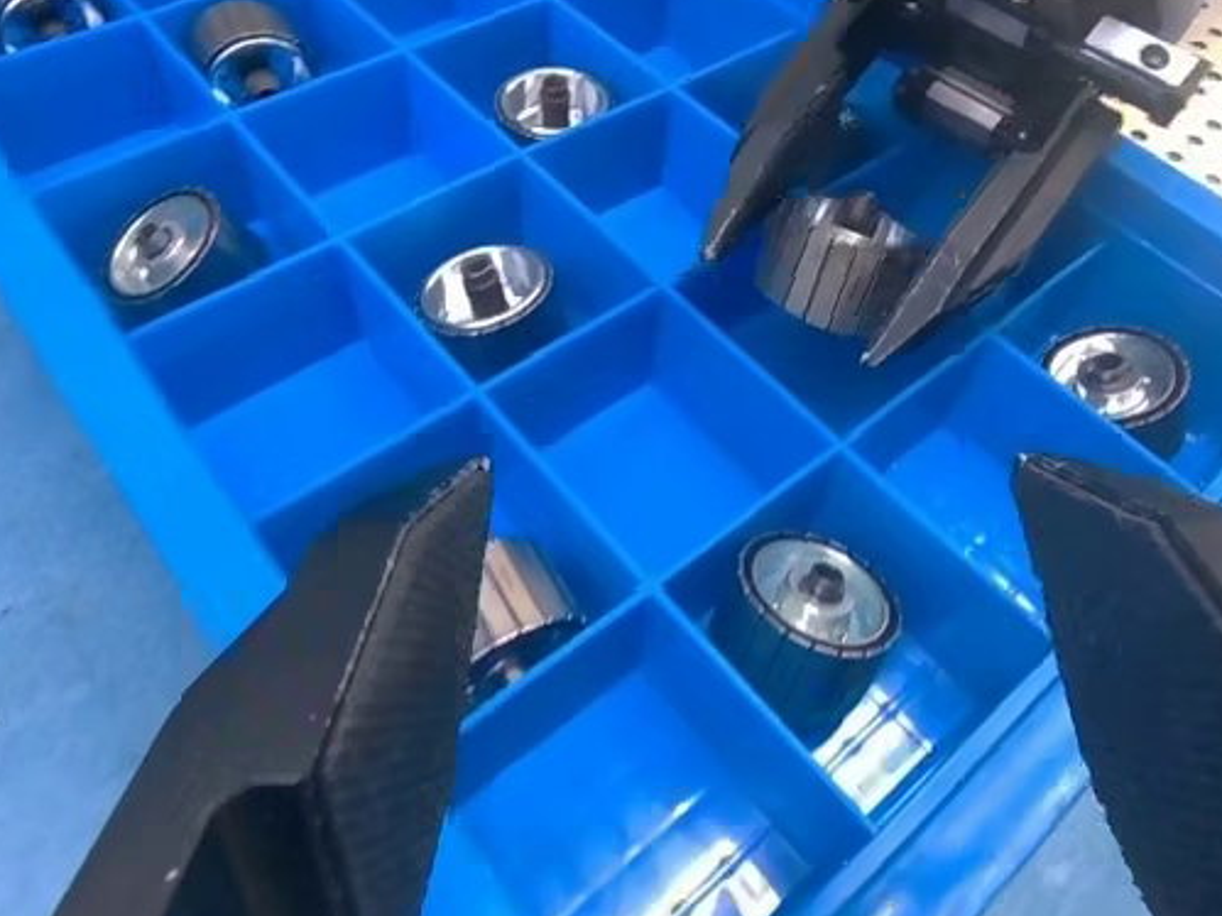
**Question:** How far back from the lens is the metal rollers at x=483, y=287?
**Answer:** 244 millimetres

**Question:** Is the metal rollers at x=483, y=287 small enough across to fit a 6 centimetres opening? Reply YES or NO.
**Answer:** YES

